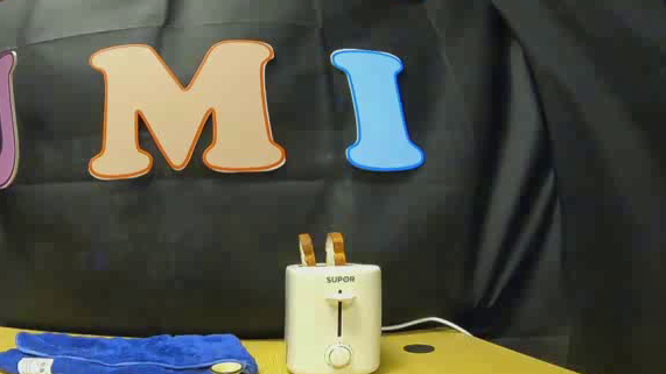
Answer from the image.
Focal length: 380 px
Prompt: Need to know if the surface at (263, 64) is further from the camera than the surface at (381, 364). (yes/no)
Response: Yes.

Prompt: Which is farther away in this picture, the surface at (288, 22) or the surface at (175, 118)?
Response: The surface at (288, 22).

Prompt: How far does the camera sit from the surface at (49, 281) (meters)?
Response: 0.567 meters.

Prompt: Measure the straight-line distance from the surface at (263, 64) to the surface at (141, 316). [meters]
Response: 0.643 meters.

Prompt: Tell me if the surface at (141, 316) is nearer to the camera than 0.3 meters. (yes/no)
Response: No.

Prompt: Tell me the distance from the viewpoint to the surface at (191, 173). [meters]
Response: 0.666 meters.

